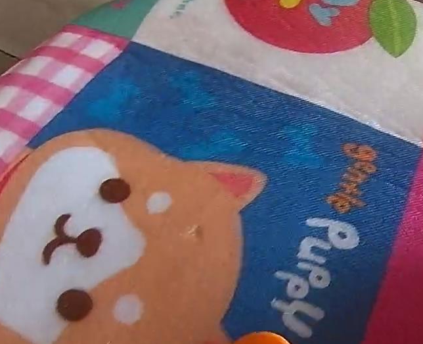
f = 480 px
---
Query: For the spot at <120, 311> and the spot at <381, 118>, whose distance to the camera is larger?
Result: the spot at <381, 118>
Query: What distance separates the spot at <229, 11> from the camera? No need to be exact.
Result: 31 centimetres
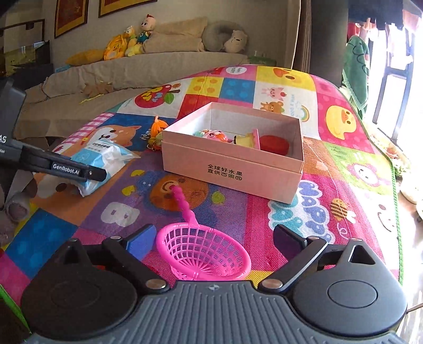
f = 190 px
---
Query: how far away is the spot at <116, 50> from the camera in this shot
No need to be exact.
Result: 130 centimetres
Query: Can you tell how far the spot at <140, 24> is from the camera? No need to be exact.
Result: 120 centimetres
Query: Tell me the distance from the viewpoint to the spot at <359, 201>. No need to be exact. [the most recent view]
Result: 27 centimetres
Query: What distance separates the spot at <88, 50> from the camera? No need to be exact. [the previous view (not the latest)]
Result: 31 centimetres
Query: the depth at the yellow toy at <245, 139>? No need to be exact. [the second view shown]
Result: 32 centimetres
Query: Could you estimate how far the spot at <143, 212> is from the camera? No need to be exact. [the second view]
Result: 23 centimetres
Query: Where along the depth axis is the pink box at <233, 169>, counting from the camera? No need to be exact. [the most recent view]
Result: 26 centimetres
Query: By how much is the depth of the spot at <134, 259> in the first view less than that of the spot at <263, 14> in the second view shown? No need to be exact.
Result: 79 centimetres
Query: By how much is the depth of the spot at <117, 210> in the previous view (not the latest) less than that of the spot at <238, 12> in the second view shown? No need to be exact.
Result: 80 centimetres
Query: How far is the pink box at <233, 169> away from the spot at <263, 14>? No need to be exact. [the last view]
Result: 141 centimetres
